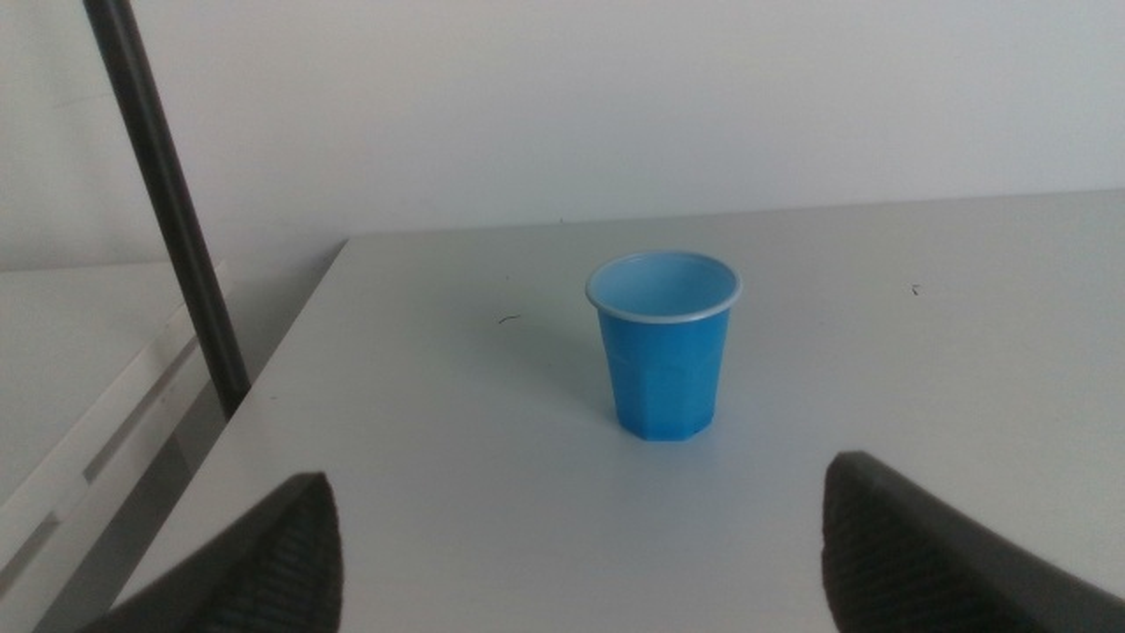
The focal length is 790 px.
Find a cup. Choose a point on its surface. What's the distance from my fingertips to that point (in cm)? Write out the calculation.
Where the fingertips would meet: pixel (588, 524), depth ≈ 11.9 cm
Cup: pixel (663, 343), depth ≈ 35.2 cm
Forward = object depth - fingertip depth = 35.2 - 11.9 = 23.3 cm
Right of the fingertips ≈ 4.1 cm
Down from the fingertips ≈ -1.9 cm
Distance = √(forward² + right² + down²) = √(23.3² + 4.1² + (-1.9)²) = 23.7 cm
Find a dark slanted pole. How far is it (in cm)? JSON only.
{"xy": [171, 201], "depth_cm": 45.4}
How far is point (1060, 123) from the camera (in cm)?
58.5
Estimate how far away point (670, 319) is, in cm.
34.2
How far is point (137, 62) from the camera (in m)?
0.419
